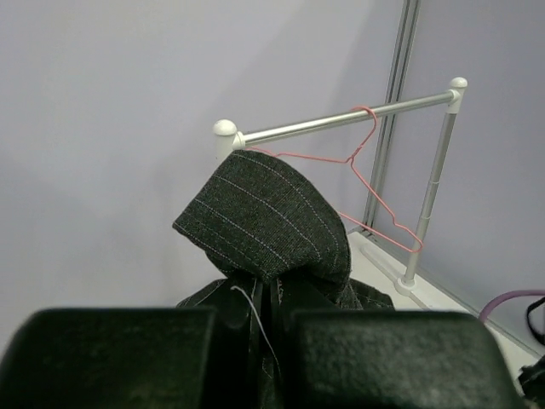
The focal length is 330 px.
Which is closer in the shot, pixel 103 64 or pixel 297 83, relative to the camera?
pixel 103 64

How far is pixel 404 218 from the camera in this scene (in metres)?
1.074

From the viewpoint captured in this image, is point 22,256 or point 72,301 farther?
point 72,301

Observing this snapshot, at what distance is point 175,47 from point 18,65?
0.776 feet

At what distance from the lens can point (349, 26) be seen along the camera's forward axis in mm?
774

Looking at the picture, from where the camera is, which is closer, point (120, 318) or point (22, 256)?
point (120, 318)

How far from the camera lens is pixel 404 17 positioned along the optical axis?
0.844 m

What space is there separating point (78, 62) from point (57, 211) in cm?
26.3

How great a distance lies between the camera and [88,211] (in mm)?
628

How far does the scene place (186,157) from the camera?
0.691 m

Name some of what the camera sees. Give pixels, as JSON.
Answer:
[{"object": "hanger", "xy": [349, 161]}]

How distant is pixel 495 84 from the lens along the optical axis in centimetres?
73.4

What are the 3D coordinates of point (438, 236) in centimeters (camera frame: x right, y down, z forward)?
(48.9, 8.6, 98.3)

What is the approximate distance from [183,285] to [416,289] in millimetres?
630

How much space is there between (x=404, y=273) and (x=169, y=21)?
0.817 metres

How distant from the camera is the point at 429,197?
2.473 feet

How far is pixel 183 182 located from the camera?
2.348ft

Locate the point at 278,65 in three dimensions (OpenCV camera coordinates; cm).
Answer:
(1.1, -30.8, 71.6)
